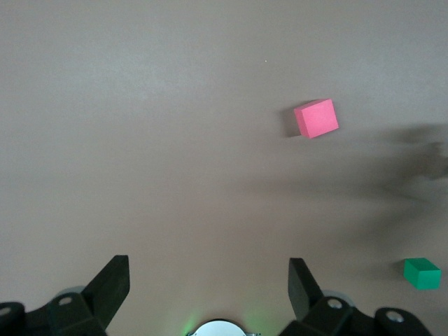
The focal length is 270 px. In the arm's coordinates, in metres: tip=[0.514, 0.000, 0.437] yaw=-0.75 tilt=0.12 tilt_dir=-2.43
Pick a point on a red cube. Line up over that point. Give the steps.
Red cube: pixel (316, 119)
Where the gripper would land: (224, 158)
Gap right in the image ≈ 0.179 m
Gap up in the image ≈ 0.084 m
Image right, in the arm's axes = (cos(yaw), sin(yaw)) = (cos(-0.75), sin(-0.75)) = (0.732, -0.682)
Image up, in the arm's axes = (-sin(yaw), cos(yaw)) = (0.682, 0.732)
Move = gap right * image right + gap up * image up = 0.179 * (0.732, -0.682) + 0.084 * (0.682, 0.732) = (0.188, -0.061) m
Goal = tip + move = (0.514, 0.000) + (0.188, -0.061) = (0.702, -0.061) m
Distance to move = sqrt(0.188^2 + (-0.061)^2) = 0.198 m
Lined up before moving (within 0.02 m)? 0.198 >= 0.02, so no
